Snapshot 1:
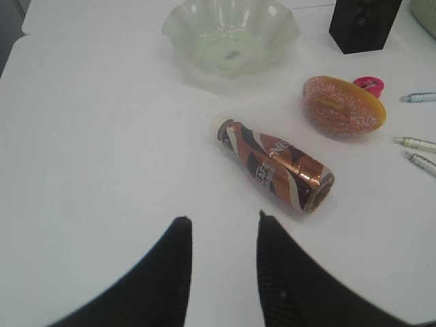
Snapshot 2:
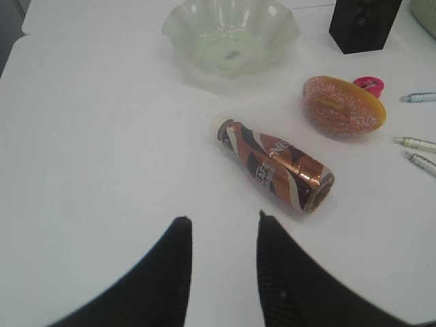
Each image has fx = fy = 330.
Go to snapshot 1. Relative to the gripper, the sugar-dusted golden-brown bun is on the right.
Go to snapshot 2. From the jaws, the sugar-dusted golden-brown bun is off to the right as seen in the photo.
